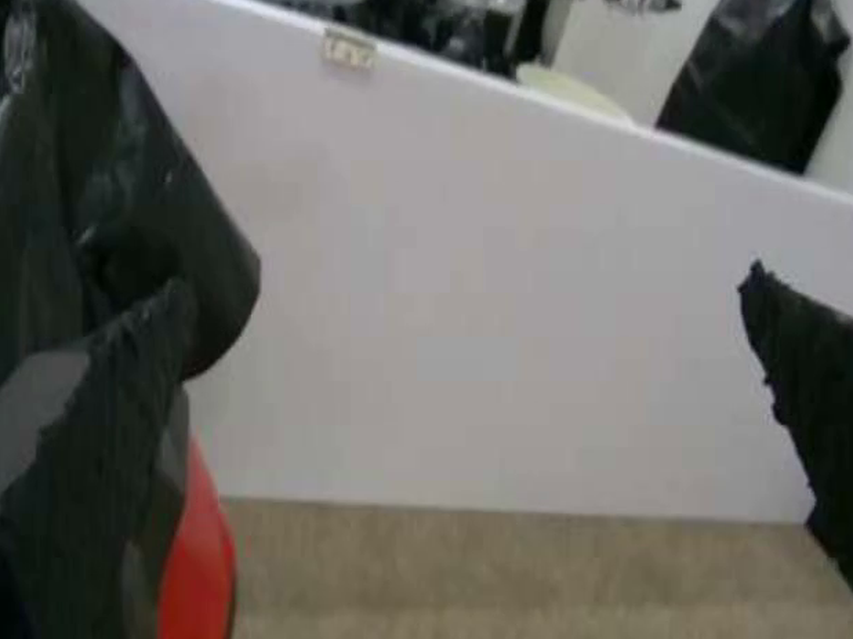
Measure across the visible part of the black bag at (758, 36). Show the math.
True size ~ 24.4 cm
Edges: (712, 14), (838, 74)
Size in pixels = sqrt((838 - 712)**2 + (74 - 14)**2) = 140 px
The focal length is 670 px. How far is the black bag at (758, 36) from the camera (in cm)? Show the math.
Depth = focal length * true size / size in pixels = 670 * 24.4 / 140 = 116.8 cm
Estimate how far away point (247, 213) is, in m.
0.595
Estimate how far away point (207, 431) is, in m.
0.668
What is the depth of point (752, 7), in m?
1.168
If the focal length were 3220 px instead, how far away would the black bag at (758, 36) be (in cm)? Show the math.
Depth = focal length * true size / size in pixels = 3220 * 24.4 / 140 = 561.2 cm
